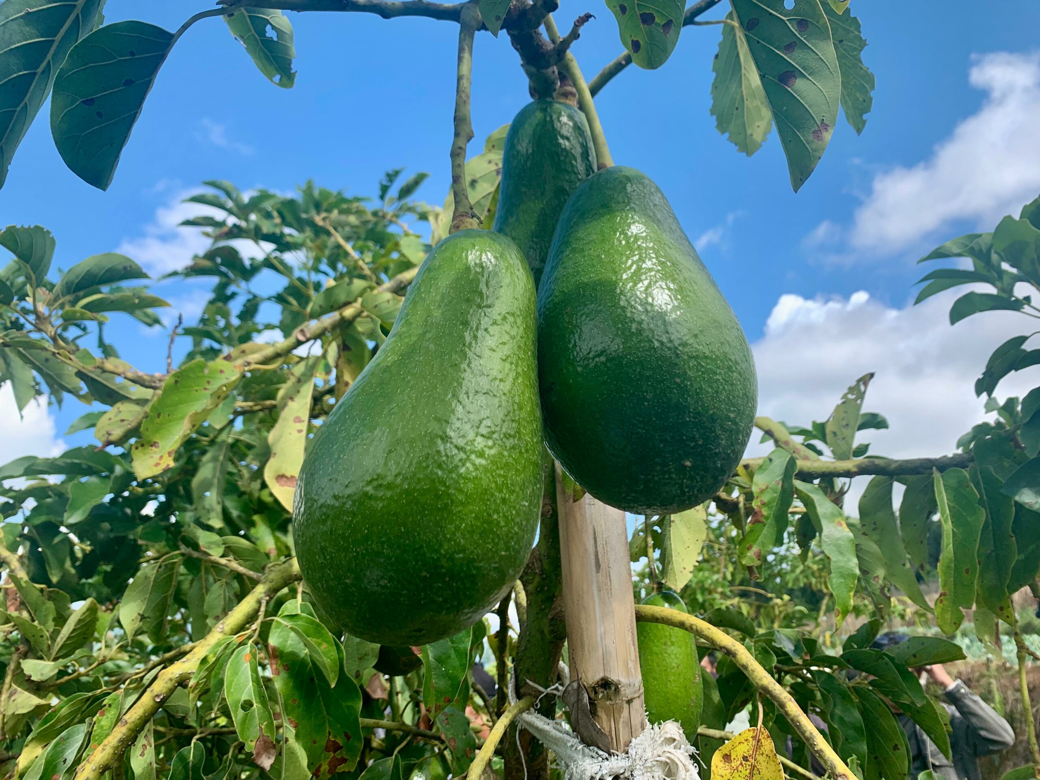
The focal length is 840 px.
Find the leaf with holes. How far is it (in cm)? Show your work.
Pixel: (105, 95)
Edges: (72, 170), (136, 22)
Size in the image = √((136 - 72)² + (170 - 22)²) = 161 px
True size ≈ 7.5 cm
Distance = focal length × true size / size in the image = 840 × 7.5 / 161 = 39.1 cm
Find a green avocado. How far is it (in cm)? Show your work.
Pixel: (430, 458)
Edges: (377, 642), (495, 233)
Size in the image = √((495 - 377)² + (642 - 233)²) = 426 px
True size ≈ 15.3 cm
Distance = focal length × true size / size in the image = 840 × 15.3 / 426 = 30.2 cm
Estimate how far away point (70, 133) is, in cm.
39.1
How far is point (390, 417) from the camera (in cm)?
30.1
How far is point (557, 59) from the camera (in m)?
0.426
